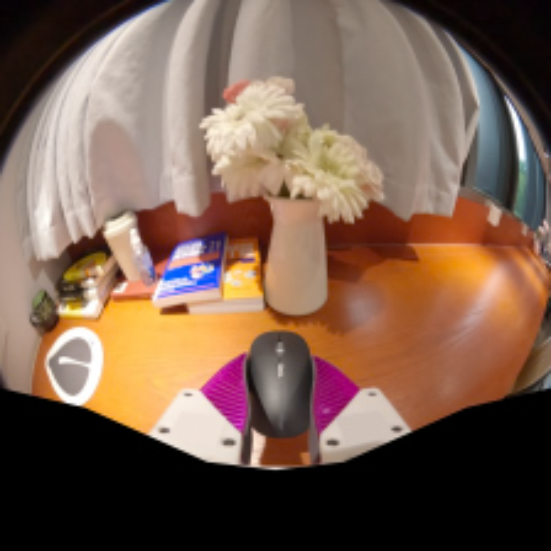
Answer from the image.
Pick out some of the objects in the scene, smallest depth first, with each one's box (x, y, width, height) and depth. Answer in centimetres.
white flower: [199, 81, 104, 81]; 17.2 cm
white flower: [285, 128, 99, 96]; 21.7 cm
white flower: [214, 155, 71, 47]; 24.7 cm
white flower vase: [266, 197, 61, 118]; 34.9 cm
white bottle: [130, 229, 27, 56]; 39.5 cm
blue book: [153, 231, 73, 76]; 42.4 cm
orange book: [111, 258, 56, 45]; 42.7 cm
orange book: [187, 239, 79, 76]; 44.3 cm

